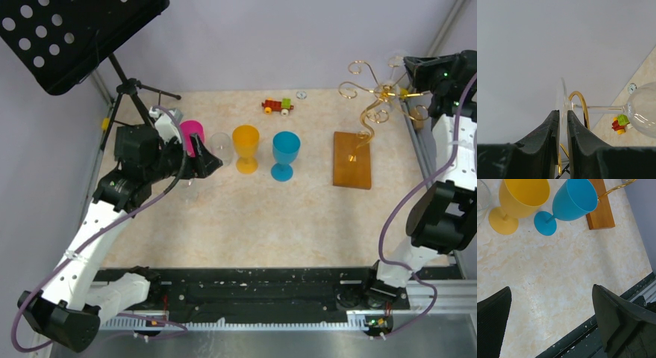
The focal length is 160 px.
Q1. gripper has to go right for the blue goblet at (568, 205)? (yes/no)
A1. Yes

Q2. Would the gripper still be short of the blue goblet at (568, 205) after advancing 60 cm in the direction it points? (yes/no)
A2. No

